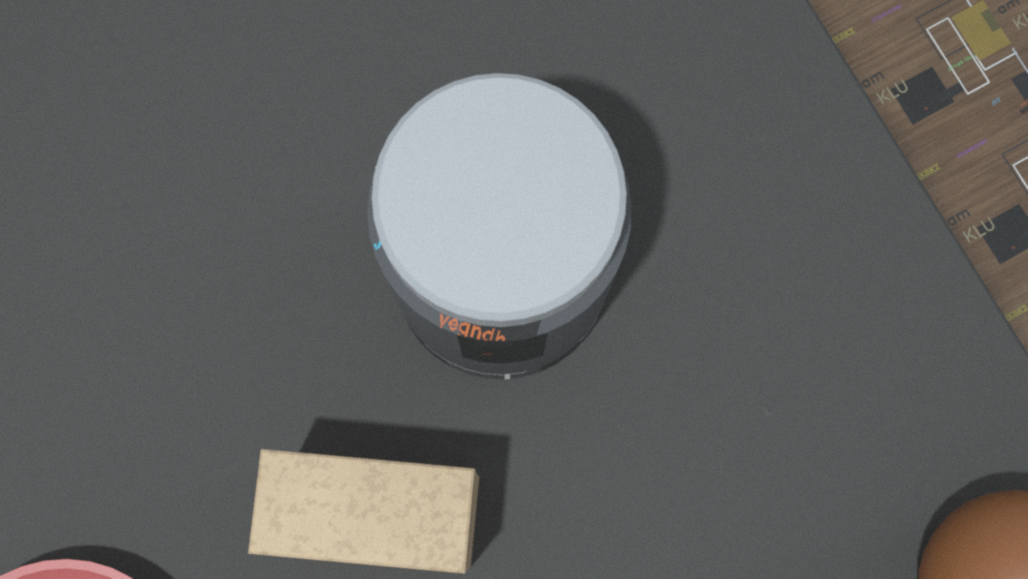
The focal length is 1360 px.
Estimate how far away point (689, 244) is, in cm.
51.0
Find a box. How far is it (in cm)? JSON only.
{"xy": [364, 511], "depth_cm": 42.3}
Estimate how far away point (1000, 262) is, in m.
1.278
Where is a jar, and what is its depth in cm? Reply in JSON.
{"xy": [499, 223], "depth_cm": 38.0}
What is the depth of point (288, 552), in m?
0.421
